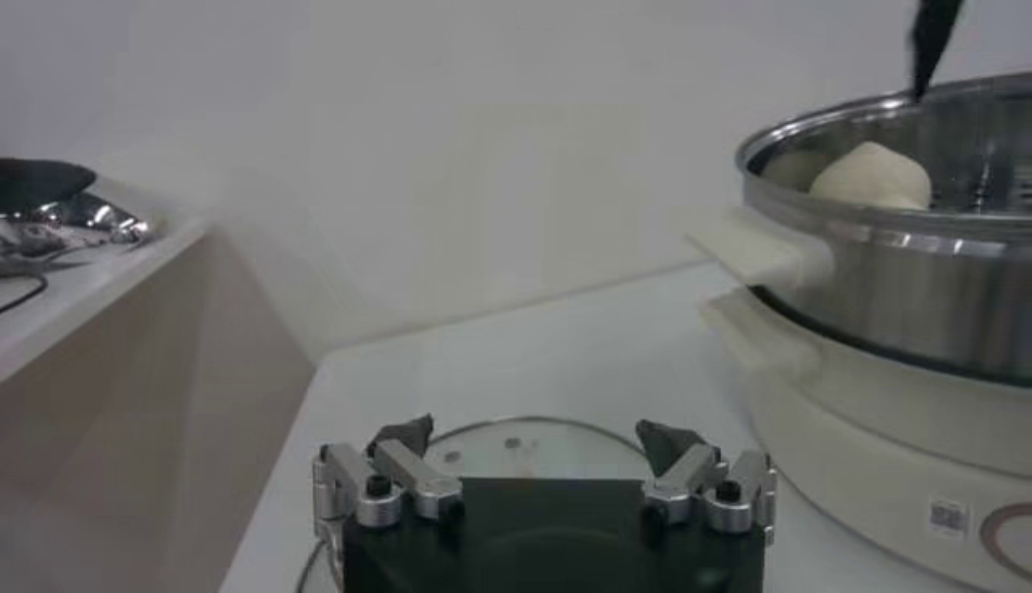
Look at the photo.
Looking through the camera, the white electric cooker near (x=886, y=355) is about 250 millimetres away.
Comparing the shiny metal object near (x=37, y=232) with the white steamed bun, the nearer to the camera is the white steamed bun.
